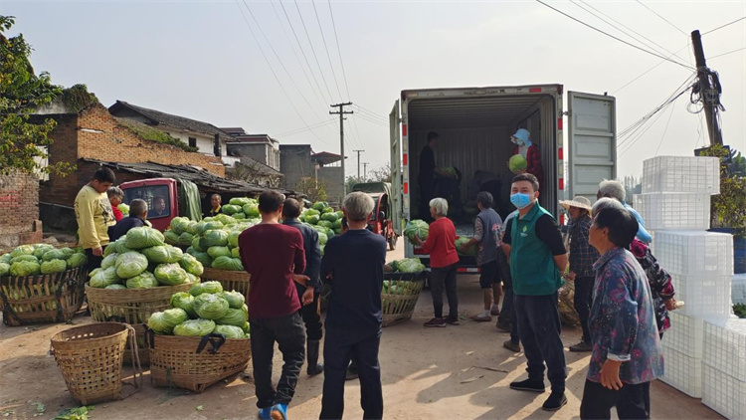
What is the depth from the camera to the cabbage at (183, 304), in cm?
481.6
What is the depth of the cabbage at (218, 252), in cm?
647.7
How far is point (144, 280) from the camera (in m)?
5.113
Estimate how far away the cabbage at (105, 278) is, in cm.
515.6
